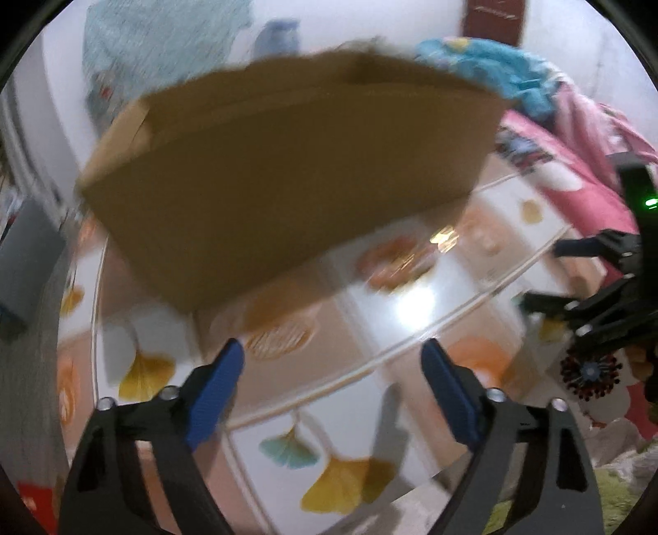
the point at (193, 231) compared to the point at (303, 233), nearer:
point at (193, 231)
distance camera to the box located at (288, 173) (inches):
4.3
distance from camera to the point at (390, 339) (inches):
5.6
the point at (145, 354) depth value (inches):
5.1
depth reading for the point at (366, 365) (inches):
5.2
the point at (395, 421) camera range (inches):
4.5
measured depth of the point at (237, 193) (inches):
4.1
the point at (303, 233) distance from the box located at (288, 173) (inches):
1.8
